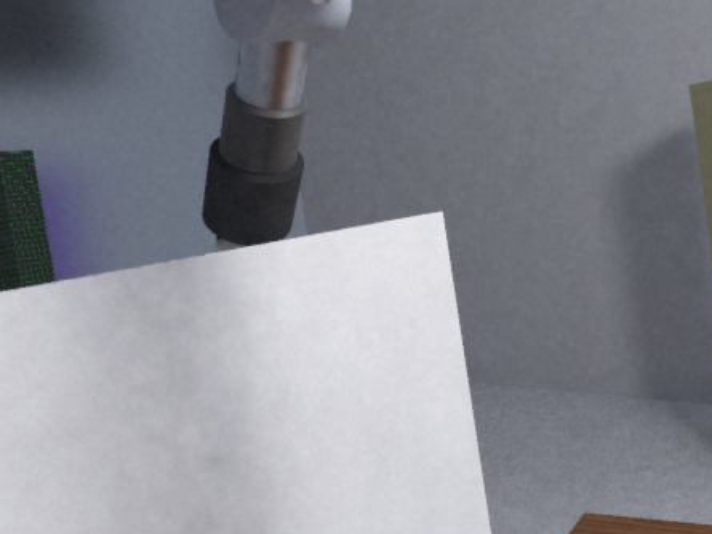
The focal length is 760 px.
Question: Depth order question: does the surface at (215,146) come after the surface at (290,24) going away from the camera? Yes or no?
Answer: yes

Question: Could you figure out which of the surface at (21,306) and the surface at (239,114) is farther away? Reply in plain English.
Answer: I think the surface at (239,114).

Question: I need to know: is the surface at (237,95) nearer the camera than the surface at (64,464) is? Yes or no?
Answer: no

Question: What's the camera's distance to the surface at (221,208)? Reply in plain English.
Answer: Approximately 21.8 inches.

